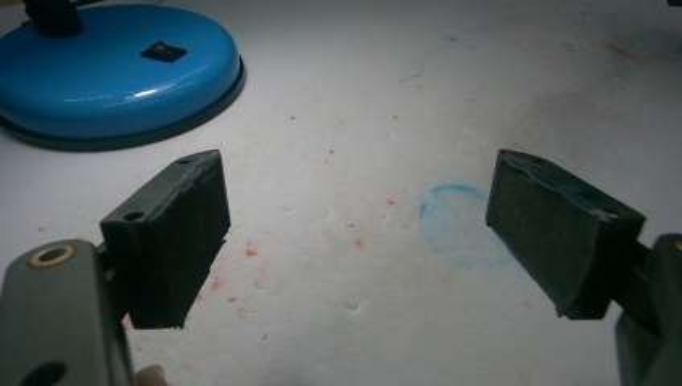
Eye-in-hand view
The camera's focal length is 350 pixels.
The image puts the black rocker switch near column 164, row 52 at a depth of 206 millimeters.
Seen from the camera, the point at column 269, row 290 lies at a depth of 136 millimeters.
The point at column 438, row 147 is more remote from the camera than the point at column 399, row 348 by 78 millimeters.
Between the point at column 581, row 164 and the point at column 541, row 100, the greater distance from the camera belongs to the point at column 541, row 100.
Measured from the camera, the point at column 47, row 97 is 172 millimeters away.
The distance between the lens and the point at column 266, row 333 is 124 millimeters.
